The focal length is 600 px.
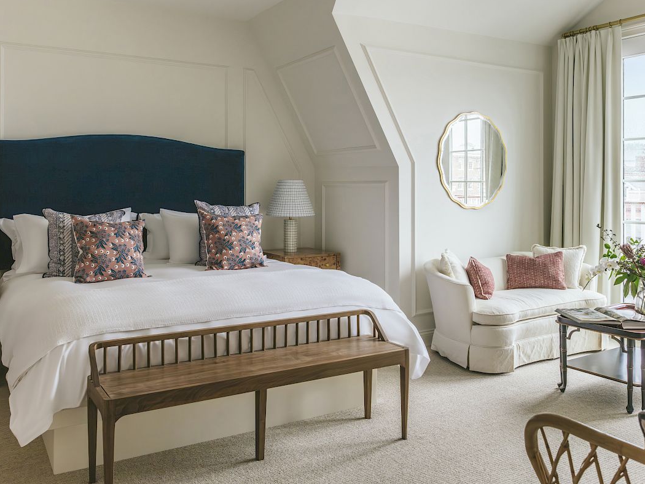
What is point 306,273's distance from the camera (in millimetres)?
3429

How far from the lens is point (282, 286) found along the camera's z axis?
3.11 m

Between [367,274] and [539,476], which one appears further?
[367,274]

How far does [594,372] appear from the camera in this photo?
330cm

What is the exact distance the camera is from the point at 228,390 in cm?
237

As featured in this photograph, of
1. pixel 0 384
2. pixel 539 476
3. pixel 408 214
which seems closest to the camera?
pixel 539 476

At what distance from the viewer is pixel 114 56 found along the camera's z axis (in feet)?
14.5

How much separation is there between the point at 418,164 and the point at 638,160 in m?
1.85

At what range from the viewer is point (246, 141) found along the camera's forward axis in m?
4.98

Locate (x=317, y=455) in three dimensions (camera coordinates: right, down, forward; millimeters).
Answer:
(-20, 952, 2664)

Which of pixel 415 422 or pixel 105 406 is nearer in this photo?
pixel 105 406

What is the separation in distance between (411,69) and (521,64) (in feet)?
4.10

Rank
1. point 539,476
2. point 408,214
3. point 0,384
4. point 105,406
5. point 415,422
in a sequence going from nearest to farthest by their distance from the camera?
point 539,476 < point 105,406 < point 415,422 < point 0,384 < point 408,214

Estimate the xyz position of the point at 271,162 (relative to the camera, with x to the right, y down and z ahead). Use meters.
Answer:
(-0.43, -0.68, 5.11)

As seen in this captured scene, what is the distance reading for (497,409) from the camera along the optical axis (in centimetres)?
321

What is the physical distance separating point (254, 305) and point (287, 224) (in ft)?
6.86

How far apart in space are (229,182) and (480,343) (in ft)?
7.67

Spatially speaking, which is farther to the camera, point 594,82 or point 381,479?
point 594,82

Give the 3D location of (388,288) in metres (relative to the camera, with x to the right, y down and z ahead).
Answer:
(0.50, 0.35, 4.52)

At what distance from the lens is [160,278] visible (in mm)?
3465

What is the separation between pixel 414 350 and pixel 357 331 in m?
0.34

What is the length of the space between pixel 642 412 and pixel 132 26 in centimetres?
431

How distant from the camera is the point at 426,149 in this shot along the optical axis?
452cm
